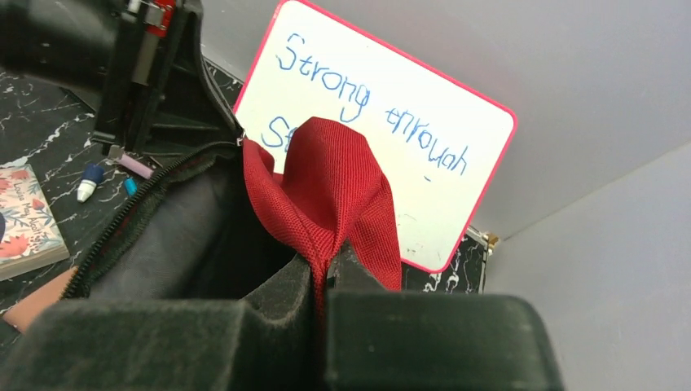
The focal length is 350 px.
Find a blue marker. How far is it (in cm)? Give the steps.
Location: (92, 175)
Edges: (84, 201), (96, 165)
Size in pixels = sqrt((96 - 84)^2 + (201 - 165)^2) = 38 px
Real size ≈ 4.9 cm
Distance = focal length * real size / size in pixels = 350 * 4.9 / 38 = 45.1 cm
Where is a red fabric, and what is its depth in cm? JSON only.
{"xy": [324, 205], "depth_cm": 13.8}
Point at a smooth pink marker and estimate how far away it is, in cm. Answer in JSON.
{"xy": [130, 166], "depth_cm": 49.2}
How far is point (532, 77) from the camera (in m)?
0.543
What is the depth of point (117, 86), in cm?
17.8
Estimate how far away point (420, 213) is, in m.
0.581
